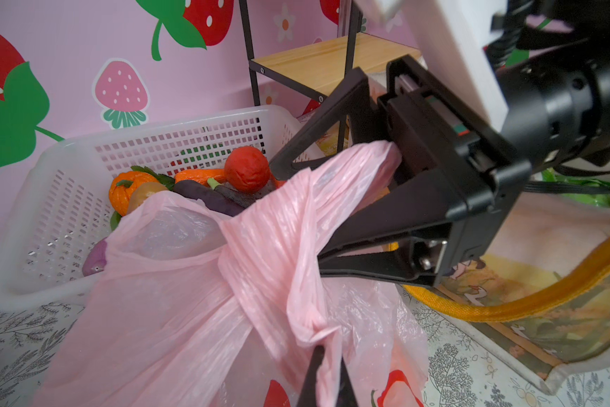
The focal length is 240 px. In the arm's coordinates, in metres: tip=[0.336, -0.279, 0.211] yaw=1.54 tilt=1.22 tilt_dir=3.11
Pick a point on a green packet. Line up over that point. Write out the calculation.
Green packet: at (603, 197)
Where the gripper would land: (325, 359)
Gap right in the picture ≈ 0.280 m
Gap up in the picture ≈ 0.150 m
Picture right, in the arm's axes = (cos(yaw), sin(yaw)) = (cos(1.54), sin(1.54)) = (0.031, 1.000)
Picture up, in the arm's axes = (-sin(yaw), cos(yaw)) = (-1.000, 0.031)
Move = gap right × picture right + gap up × picture up = 0.280 × (0.031, 1.000) + 0.150 × (-1.000, 0.031) = (-0.141, 0.285) m
Target = tip + move = (0.336, -0.279) + (-0.141, 0.285) = (0.195, 0.006) m
Distance to move = √((-0.141)² + 0.285²) = 0.318 m
Lined up already (within 0.02 m)? 0.318 ≥ 0.02, so no
